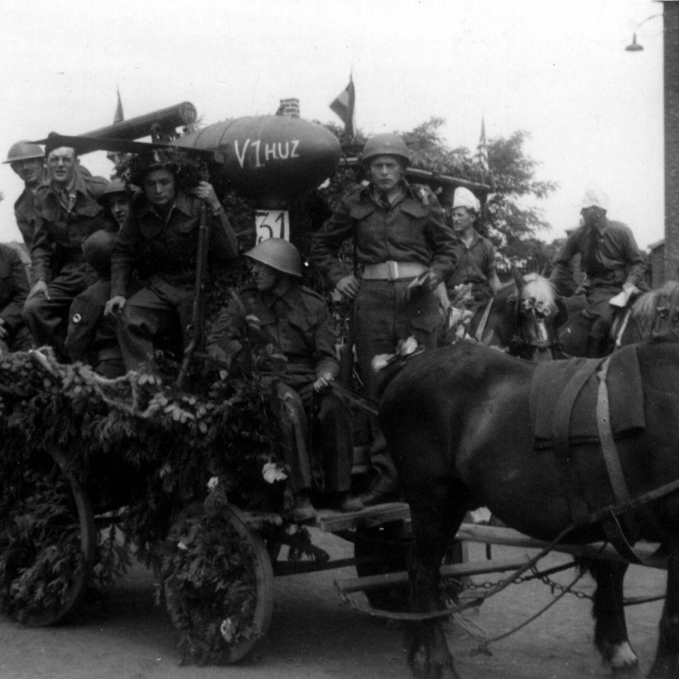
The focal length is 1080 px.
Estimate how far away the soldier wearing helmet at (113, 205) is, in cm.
751.2
